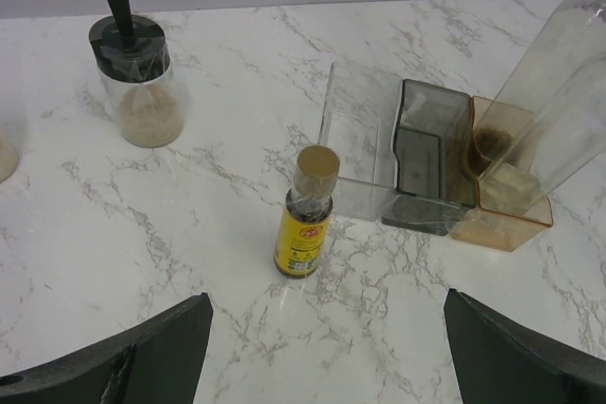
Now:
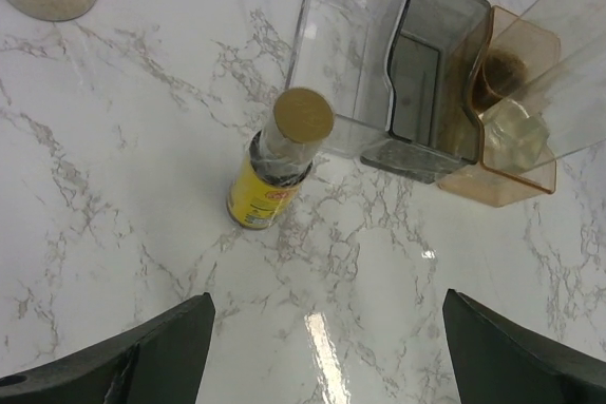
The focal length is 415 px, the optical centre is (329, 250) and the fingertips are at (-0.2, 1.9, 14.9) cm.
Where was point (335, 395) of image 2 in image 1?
out of view
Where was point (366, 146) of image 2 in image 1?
[383, 205]
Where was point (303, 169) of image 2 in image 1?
[325, 205]
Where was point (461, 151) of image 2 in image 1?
[462, 200]
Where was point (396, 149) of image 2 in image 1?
[406, 204]
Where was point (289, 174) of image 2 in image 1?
[315, 210]
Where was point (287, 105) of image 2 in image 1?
[307, 157]
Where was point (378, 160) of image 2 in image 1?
[395, 218]
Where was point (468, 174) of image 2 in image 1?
[472, 219]
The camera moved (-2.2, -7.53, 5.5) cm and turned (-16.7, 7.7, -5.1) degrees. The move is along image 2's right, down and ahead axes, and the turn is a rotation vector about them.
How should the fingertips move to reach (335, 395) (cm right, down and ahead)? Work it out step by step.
Same point in image 1: out of view, so can't triangulate
Depth ≈ 32.6 cm
Right of the camera = (x - centre x) · depth / focal length = (335 - 329) · 32.6 / 415 = 0.5 cm
Down from the camera = (y - centre y) · depth / focal length = (395 - 250) · 32.6 / 415 = 11.4 cm
From the fingertips = (right, down, depth) - fingertips = (0.5, 11.4, 32.6) - (-0.2, 1.9, 14.9) = (0.7, 9.5, 17.7) cm
Between the fingers? no
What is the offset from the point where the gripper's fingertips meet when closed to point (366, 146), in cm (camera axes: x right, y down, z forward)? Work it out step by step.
Same point in image 1: (383, 205)
Lens distortion: small
Corrected for the turn = (383, 205) rotated by (16.7, -7.7, 5.1) degrees = (338, 79)
Disparity in y = 79 - 146 = -67 px
Pixels from centre = 79 - 250 = -171 px
Depth = (focal length · move down - pixels from centre · move ahead) / disparity = (415 · (-7.53) - (-171) · 5.5) / (-67) = (-3124.95 - (-940.5)) / (-67) = -2184.45 / (-67) = 32.6 cm
Right of the camera = (x - centre x) · depth / focal length = (366 - 329) · 32.6 / 415 = 2.9 cm
Down from the camera = (y - centre y) · depth / focal length = (146 - 250) · 32.6 / 415 = -8.2 cm
From the fingertips = (right, down, depth) - fingertips = (2.9, -8.2, 32.6) - (-0.2, 1.9, 14.9) = (3.1, -10.1, 17.7) cm
Between the fingers? no
